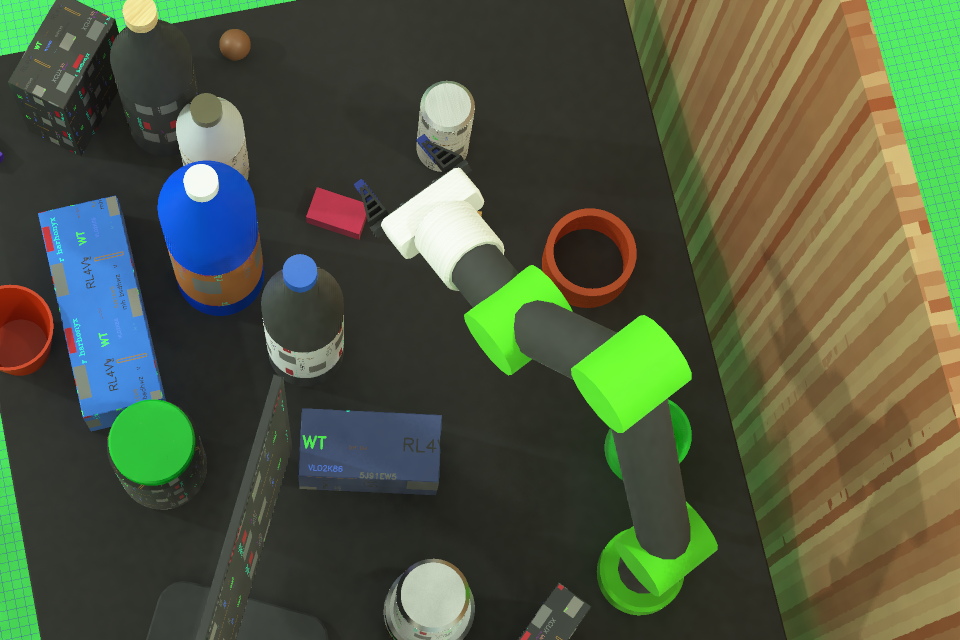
End to end, the box near column 101, row 309 spans about 0.21 m.
Width-wise, the box near column 101, row 309 comes in at 0.08 m.
The z-distance from the camera to the box near column 101, row 309 is 2.14 m.
The Euclidean distance from the can near column 446, row 119 to the box near column 101, row 309 measures 0.38 m.
